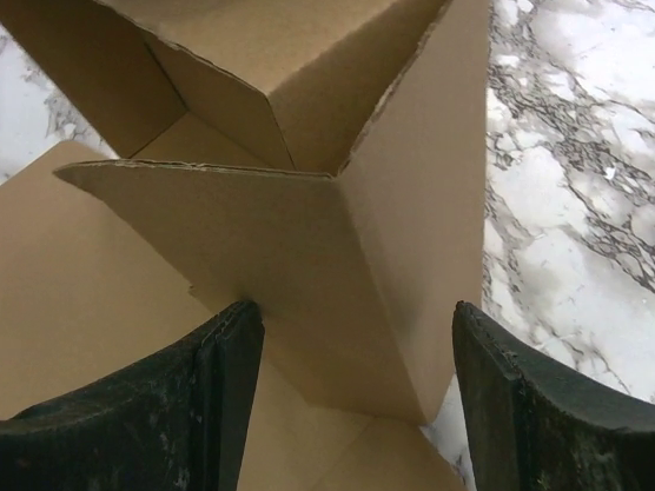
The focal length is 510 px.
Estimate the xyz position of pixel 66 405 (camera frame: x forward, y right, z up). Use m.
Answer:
(0.080, -0.039, -0.024)

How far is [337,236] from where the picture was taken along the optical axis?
100mm

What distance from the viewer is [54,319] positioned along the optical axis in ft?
1.024

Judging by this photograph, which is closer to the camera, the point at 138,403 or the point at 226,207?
the point at 138,403

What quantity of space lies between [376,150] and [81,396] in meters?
0.064

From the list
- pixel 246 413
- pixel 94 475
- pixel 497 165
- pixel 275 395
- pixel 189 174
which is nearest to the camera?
pixel 94 475

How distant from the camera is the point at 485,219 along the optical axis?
27.5 cm

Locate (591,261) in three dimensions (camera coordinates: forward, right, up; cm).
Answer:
(24.6, 13.3, -0.8)

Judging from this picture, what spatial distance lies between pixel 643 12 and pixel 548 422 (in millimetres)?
373

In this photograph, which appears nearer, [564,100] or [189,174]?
[189,174]

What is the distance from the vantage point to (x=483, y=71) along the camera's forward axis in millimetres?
125

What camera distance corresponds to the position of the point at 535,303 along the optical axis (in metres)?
0.243

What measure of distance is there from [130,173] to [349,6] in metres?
0.057

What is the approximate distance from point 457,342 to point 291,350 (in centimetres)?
6.9

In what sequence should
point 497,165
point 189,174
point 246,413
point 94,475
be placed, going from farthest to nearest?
point 497,165 > point 246,413 > point 189,174 > point 94,475

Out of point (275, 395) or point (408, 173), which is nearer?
point (408, 173)

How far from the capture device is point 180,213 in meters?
0.119

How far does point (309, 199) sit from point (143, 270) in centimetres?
24.7

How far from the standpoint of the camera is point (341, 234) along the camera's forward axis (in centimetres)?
9.9

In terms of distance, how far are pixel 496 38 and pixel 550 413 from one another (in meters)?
0.342

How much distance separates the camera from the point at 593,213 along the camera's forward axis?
0.852ft

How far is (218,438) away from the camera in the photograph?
4.27 inches

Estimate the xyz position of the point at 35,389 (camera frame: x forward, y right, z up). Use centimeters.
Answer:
(29.0, -15.7, -7.8)
